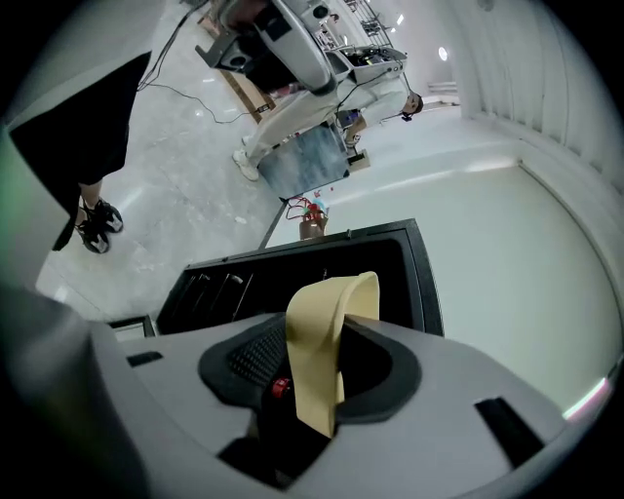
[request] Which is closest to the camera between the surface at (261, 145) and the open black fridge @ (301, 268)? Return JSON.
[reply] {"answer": "open black fridge @ (301, 268)"}
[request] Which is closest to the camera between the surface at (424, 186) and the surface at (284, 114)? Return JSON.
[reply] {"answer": "surface at (284, 114)"}
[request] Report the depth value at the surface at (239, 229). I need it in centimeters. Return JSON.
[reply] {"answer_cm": 108.3}
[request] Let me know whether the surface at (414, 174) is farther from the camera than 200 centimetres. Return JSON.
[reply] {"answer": false}
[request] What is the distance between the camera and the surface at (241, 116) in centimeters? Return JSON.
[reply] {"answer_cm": 115.9}
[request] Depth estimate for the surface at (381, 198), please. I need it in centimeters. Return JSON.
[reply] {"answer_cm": 117.6}
